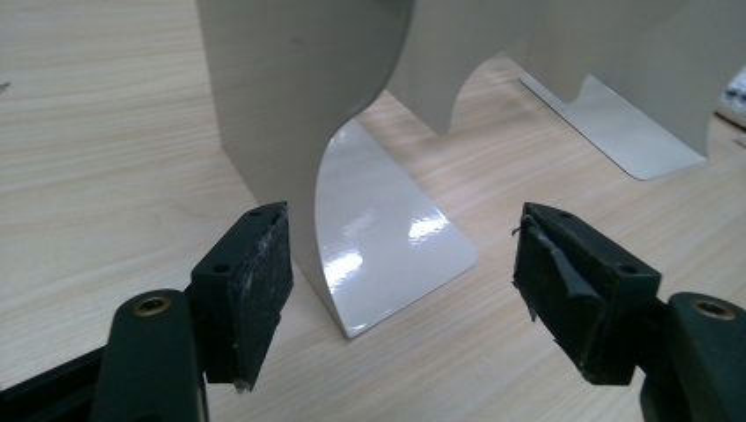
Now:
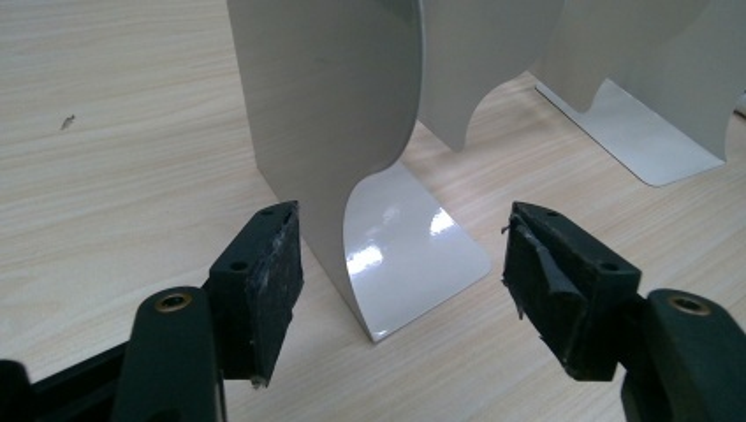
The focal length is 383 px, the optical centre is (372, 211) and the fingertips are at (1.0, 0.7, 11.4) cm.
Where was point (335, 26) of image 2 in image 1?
out of view
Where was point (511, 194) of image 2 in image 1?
[497, 182]
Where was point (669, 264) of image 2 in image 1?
[661, 257]
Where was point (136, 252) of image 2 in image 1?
[71, 234]
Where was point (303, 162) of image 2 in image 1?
[272, 143]
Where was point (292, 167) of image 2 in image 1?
[261, 148]
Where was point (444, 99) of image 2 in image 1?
[429, 78]
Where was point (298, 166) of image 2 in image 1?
[267, 147]
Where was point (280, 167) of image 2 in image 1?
[247, 148]
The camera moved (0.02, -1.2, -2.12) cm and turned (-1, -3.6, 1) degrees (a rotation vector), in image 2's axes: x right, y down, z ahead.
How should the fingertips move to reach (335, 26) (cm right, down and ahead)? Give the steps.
Match in image 1: out of view, so can't triangulate
Depth by eye ≈ 10.4 cm
Right of the camera = (x − centre x) × depth / focal length = (335 − 372) × 10.4 / 383 = -1.0 cm
Down from the camera = (y − centre y) × depth / focal length = (26 − 211) × 10.4 / 383 = -5.0 cm
From the fingertips = (right, down, depth) − fingertips = (-1.0, -5.0, 10.4) − (1.0, 0.7, 11.4) = (-2.0, -5.7, -1.0) cm
Between the fingers? no
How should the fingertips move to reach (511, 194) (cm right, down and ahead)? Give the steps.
Match in image 1: (497, 182)
Lens distortion: small
Corrected for the turn = (497, 182) rotated by (1, 3.6, -1) degrees = (524, 172)
Shift in y = 172 − 194 = -22 px
Pixels from centre = 172 − 211 = -39 px
Depth = (focal length × move down − pixels from centre × move ahead) / shift = (383 × (-1.2) − (-39) × (-2.12)) / (-22) = (-459.6 − 82.68) / (-22) = -542.28 / (-22) = 24.6 cm
Right of the camera = (x − centre x) × depth / focal length = (511 − 372) × 24.6 / 383 = 8.9 cm
Down from the camera = (y − centre y) × depth / focal length = (194 − 211) × 24.6 / 383 = -1.1 cm
From the fingertips = (right, down, depth) − fingertips = (8.9, -1.1, 24.6) − (1.0, 0.7, 11.4) = (7.9, -1.8, 13.2) cm
Between the fingers? no
